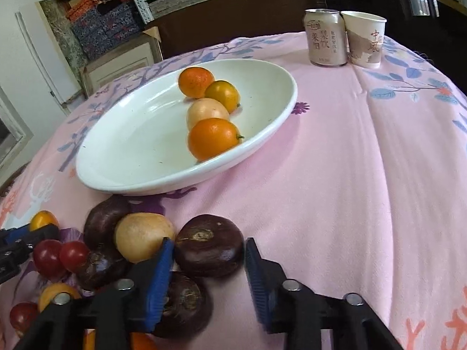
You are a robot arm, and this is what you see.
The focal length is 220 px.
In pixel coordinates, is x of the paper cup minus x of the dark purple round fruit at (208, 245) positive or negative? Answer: positive
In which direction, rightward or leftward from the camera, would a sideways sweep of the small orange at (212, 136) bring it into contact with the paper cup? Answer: rightward
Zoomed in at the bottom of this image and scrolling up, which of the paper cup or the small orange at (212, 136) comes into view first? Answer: the small orange
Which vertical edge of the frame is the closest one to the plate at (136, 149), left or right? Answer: left
